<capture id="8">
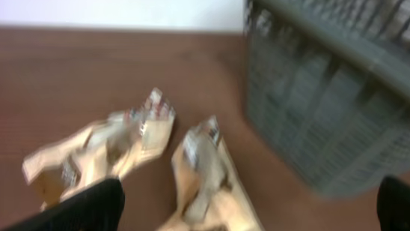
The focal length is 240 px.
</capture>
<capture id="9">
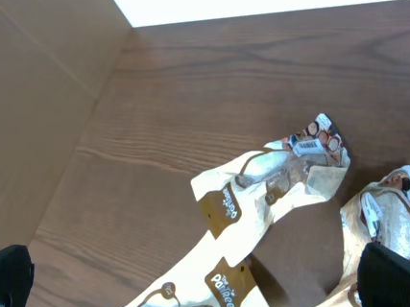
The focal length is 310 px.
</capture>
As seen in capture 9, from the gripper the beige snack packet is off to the right.
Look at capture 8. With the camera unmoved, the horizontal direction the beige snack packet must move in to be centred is right.
